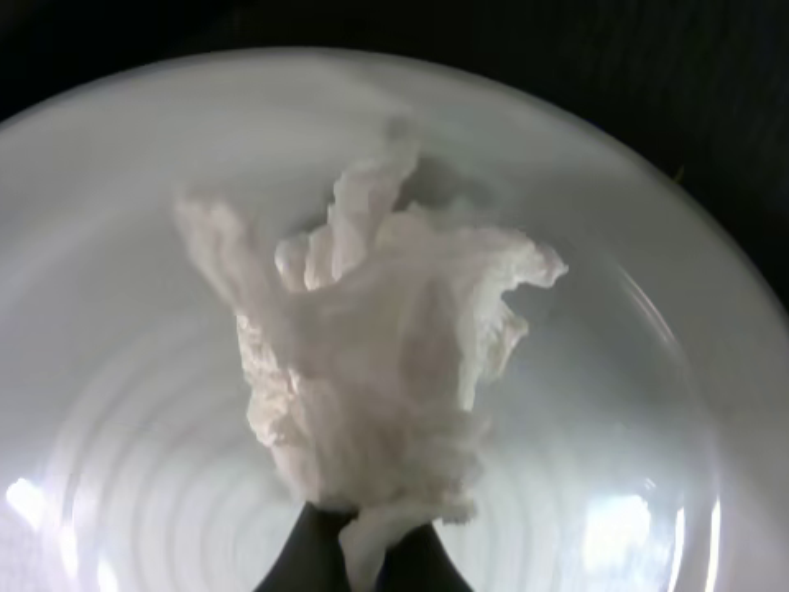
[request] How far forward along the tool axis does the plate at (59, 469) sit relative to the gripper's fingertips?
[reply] 1.3 centimetres
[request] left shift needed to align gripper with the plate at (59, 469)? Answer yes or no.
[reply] yes
